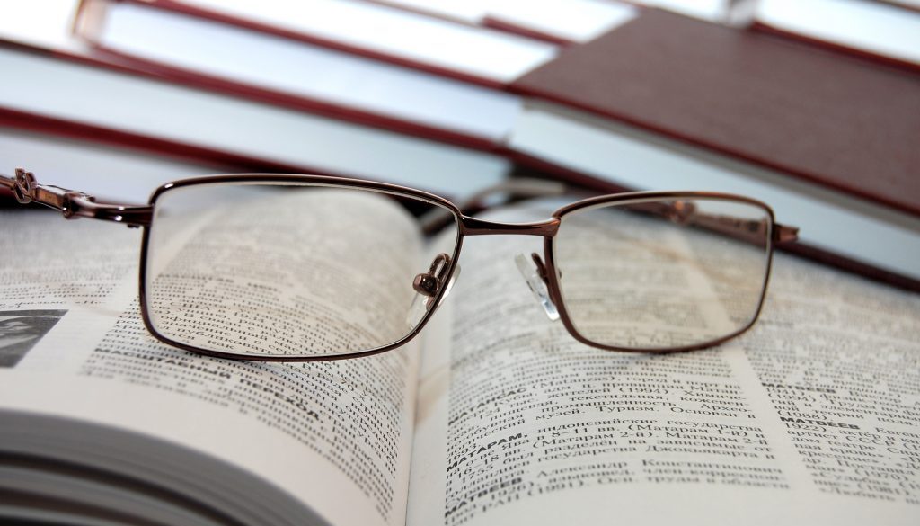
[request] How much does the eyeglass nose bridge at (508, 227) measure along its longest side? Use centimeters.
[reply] 1.6 centimeters
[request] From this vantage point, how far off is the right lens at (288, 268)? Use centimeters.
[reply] 14.1 centimeters
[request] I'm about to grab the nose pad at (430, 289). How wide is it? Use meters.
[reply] 0.006 meters
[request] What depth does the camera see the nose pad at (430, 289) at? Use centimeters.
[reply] 13.4 centimeters
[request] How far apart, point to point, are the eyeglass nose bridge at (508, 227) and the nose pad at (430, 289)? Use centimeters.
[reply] 1.6 centimeters
